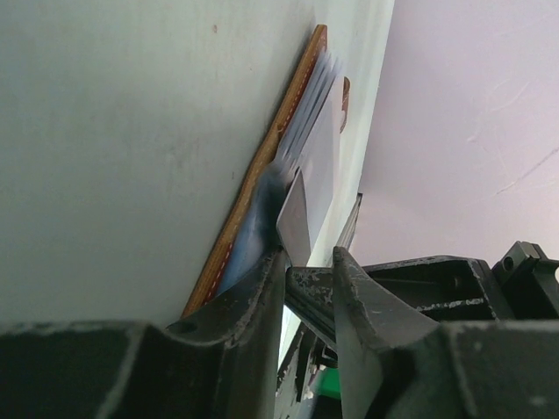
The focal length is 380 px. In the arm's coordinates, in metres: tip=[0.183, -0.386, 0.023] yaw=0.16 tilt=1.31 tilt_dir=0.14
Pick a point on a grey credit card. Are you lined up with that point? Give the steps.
Grey credit card: at (291, 210)
Going straight down, the gripper lands at: (264, 244)
Offset right in the image ≈ 0.013 m
Offset up in the image ≈ 0.008 m
Image right, in the arm's axes = (cos(yaw), sin(yaw)) = (cos(0.16), sin(0.16)) = (0.987, 0.159)
Image up, in the arm's axes = (-sin(yaw), cos(yaw)) = (-0.159, 0.987)
Move = offset right × image right + offset up × image up = 0.013 × (0.987, 0.159) + 0.008 × (-0.159, 0.987) = (0.012, 0.010) m
Goal = tip + move = (0.183, -0.386) + (0.012, 0.010) = (0.195, -0.376) m
Distance to move = √(0.012² + 0.010²) = 0.016 m
Lined up (within 0.02 m)? 0.016 < 0.02, so yes
